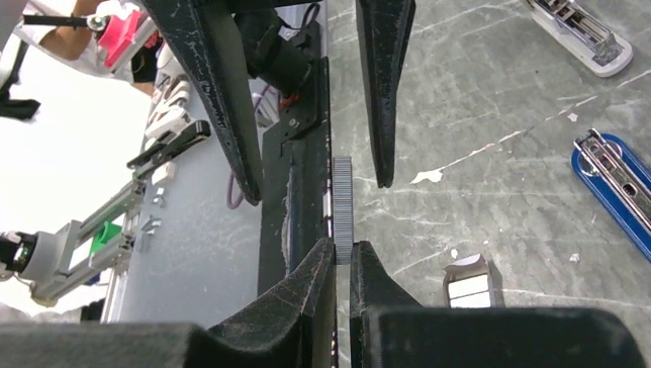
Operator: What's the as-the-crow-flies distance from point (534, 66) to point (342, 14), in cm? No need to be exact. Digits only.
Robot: 34
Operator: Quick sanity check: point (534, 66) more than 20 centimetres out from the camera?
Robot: yes
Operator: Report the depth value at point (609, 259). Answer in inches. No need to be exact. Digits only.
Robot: 11
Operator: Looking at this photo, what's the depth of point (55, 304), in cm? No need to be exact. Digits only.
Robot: 107
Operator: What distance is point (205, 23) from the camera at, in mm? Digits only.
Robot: 125
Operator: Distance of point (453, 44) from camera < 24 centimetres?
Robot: no
